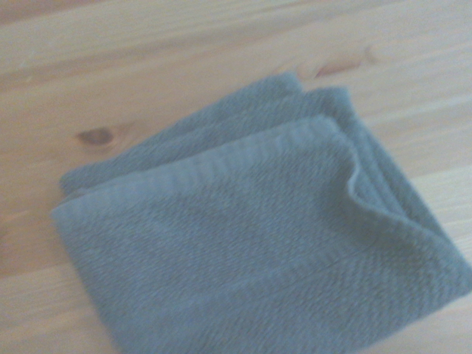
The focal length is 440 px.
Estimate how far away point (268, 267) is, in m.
0.288
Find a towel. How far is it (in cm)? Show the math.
Location: (258, 244)
Edge pixels: (101, 316), (400, 171)
Size in the image = √((400 - 101)² + (316 - 171)²) = 332 px
Real size ≈ 22.0 cm
Distance = focal length × real size / size in the image = 440 × 22.0 / 332 = 29.2 cm
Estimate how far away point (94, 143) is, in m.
0.321
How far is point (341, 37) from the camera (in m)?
0.333
